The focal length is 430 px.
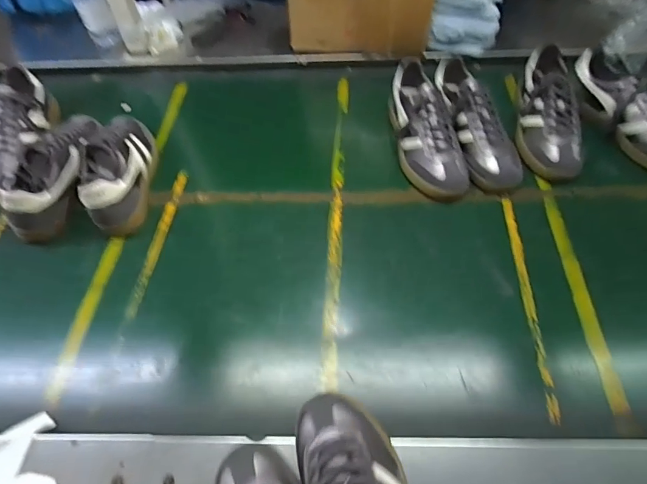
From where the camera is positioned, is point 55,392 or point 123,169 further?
point 123,169

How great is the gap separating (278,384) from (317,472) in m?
0.168

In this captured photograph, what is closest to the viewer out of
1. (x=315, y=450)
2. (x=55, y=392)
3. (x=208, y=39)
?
(x=315, y=450)

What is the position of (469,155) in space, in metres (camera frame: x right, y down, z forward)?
(0.252, -0.148, 0.728)

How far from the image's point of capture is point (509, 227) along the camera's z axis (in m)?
0.671

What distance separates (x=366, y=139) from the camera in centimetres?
102.8

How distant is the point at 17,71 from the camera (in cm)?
86.9

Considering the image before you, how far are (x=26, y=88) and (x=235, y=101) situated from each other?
400mm

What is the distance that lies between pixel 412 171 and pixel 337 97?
0.869 ft

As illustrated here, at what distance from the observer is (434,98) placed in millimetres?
728

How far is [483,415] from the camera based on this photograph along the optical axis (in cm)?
49.0

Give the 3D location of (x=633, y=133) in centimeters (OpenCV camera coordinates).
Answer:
(54.7, -19.1, 73.3)

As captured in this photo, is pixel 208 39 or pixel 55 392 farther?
pixel 208 39

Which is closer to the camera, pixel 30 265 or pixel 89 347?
pixel 89 347

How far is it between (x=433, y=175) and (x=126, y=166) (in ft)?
1.641

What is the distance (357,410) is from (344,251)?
267 millimetres

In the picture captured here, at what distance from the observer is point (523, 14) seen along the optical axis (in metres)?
1.109

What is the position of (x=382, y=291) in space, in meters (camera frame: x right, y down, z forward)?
(0.086, 0.072, 0.616)

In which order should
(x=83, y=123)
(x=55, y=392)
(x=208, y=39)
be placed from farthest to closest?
(x=208, y=39) → (x=83, y=123) → (x=55, y=392)

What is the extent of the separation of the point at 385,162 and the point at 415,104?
0.932ft

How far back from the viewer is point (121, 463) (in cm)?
47.3

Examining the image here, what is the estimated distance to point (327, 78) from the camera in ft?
3.023

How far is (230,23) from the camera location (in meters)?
1.082
